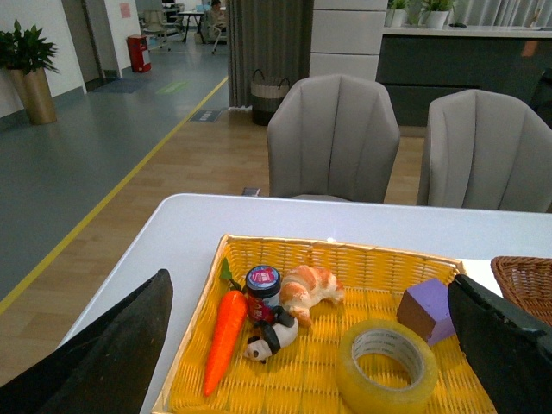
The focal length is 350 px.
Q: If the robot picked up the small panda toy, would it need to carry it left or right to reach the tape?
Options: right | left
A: right
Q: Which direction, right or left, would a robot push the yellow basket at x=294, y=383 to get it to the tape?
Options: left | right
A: right
